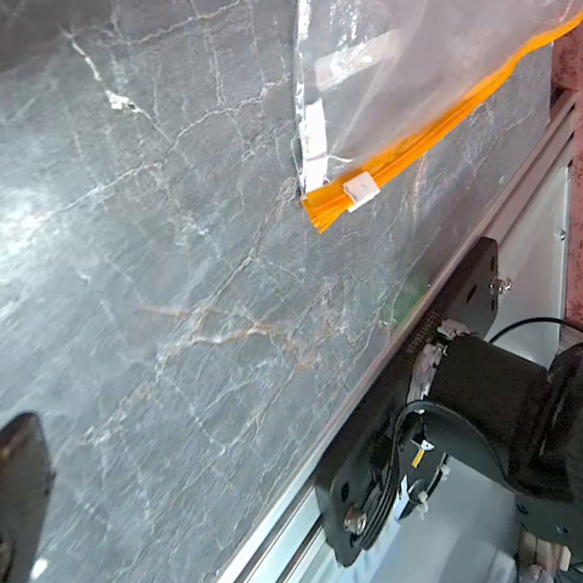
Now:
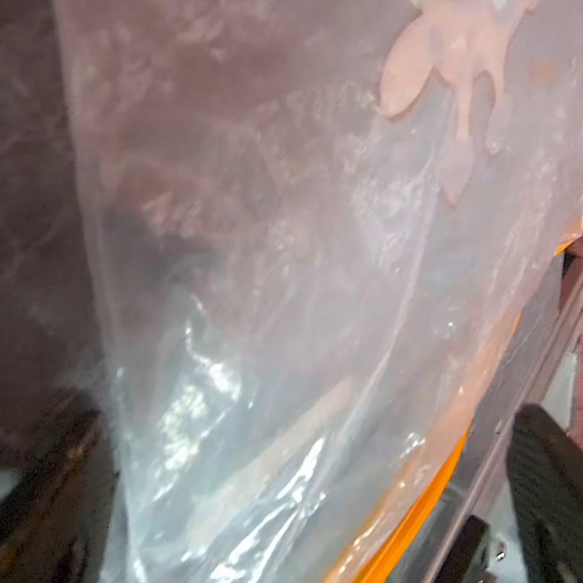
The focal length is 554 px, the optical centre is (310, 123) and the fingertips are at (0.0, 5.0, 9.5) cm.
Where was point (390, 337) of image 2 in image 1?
[418, 15]
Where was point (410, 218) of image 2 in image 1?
out of view
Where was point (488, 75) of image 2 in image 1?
out of view
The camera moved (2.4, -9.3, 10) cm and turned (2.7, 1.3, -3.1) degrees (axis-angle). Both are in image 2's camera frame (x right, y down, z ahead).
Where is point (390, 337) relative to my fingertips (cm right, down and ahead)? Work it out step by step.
In image 1: (418, 15)
Lens distortion: small, but non-square pixels can throw off triangulation
Estimated depth ~ 18.0 cm
Right of the camera ~ 2.6 cm
Down from the camera ~ 6.5 cm
From the fingertips = (right, down, depth) - fingertips = (2.6, 6.5, 18.0) - (0.0, 5.0, 9.5) = (2.6, 1.5, 8.5) cm
Would the fingertips close on that exact spot? no
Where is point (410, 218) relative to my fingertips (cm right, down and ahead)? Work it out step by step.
In image 1: out of view, so can't triangulate
Estimated depth ~ 17.5 cm
Right of the camera ~ 3.2 cm
Down from the camera ~ 2.8 cm
From the fingertips = (right, down, depth) - fingertips = (3.2, 2.8, 17.5) - (0.0, 5.0, 9.5) = (3.2, -2.2, 8.0) cm
Would the fingertips close on that exact spot? no
